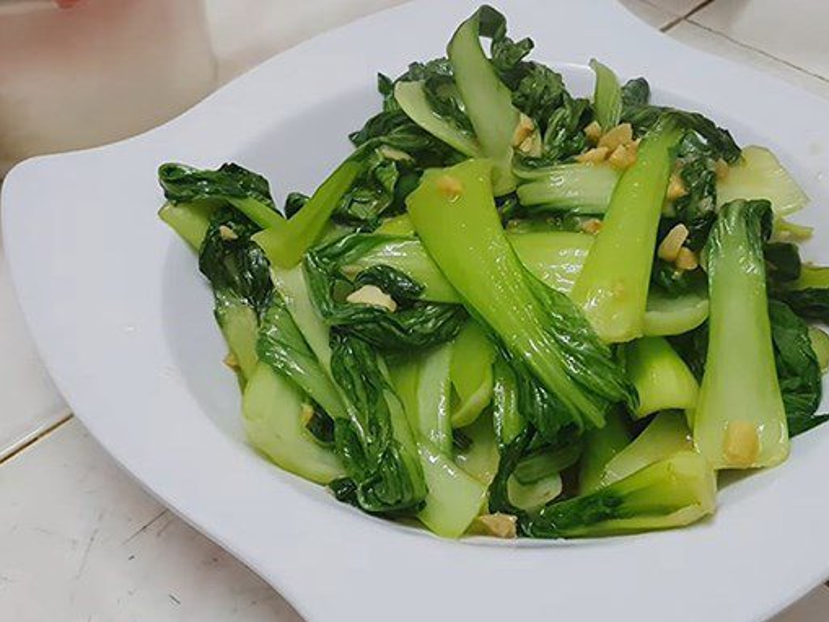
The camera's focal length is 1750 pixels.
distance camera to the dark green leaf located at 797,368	496 millimeters
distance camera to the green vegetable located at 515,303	482 millimeters
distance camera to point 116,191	529 millimeters
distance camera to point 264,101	569 millimeters
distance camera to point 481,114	549 millimeters
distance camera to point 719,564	439 millimeters
